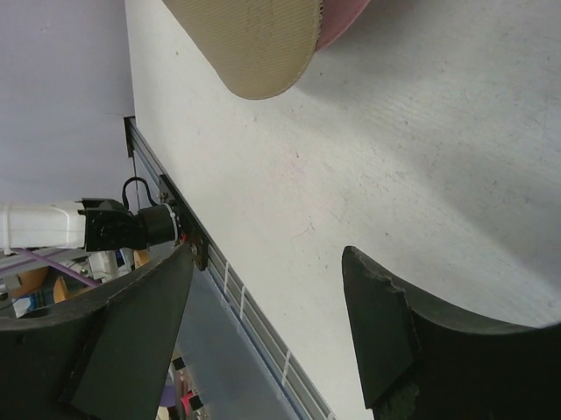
Operator: Determine whether the pink hat at <339, 12> is within 20 cm of the end-effector fingertips.
a: Yes
b: No
Robot: a
Operator: From where this photo was taken, how far away is the tan brim?
a: 22.7 cm
b: 13.5 cm
Robot: b
Operator: Determine the left-right offset of the tan brim from the fingertips.
Robot: Left: 0.3 cm.
